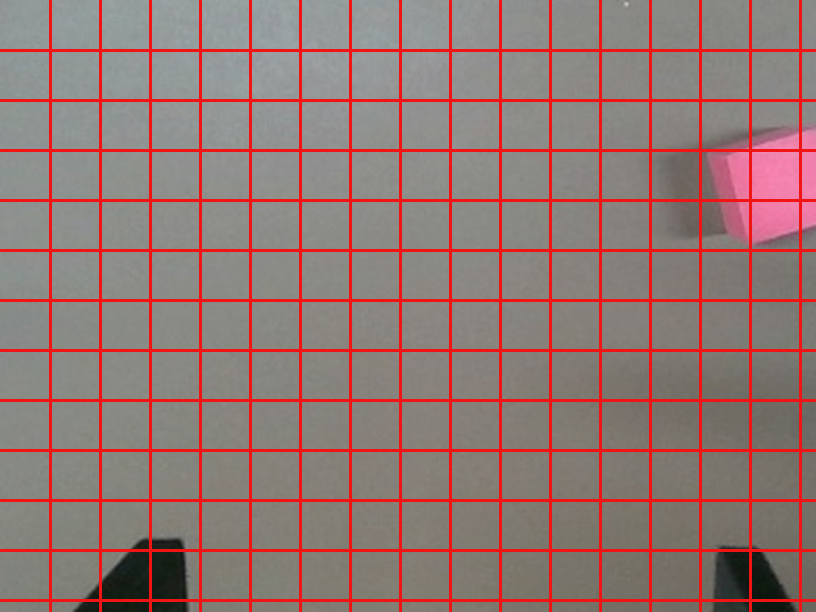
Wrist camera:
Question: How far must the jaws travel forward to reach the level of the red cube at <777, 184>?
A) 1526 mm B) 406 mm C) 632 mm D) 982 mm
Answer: B) 406 mm

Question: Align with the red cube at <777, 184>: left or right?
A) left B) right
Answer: B) right

